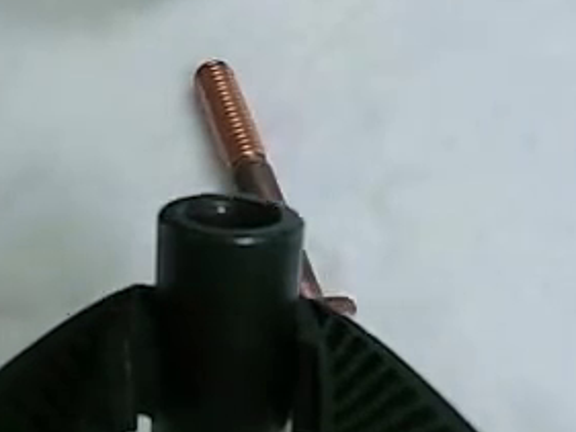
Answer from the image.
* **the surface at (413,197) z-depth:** 21.3 centimeters
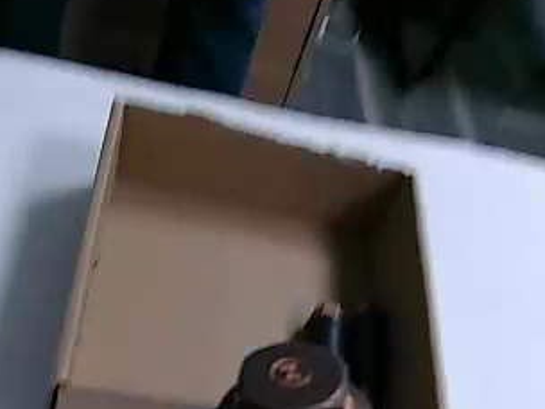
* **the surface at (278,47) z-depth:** 132.2 centimeters
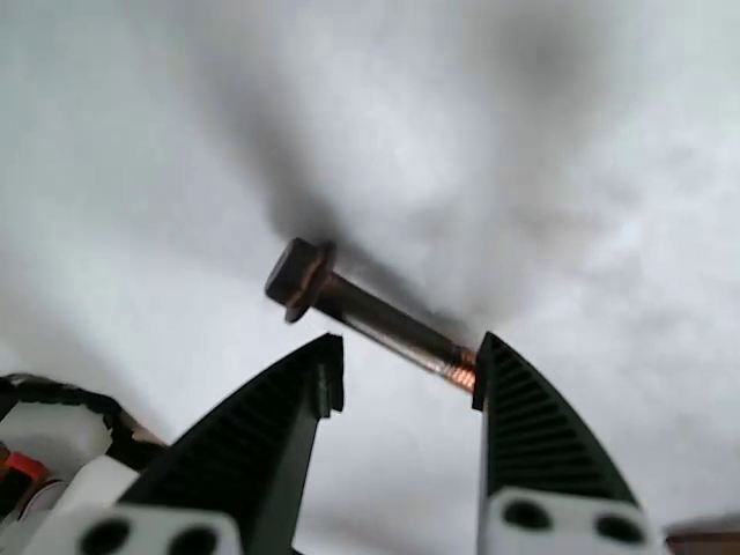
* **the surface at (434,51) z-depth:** 8.9 centimeters
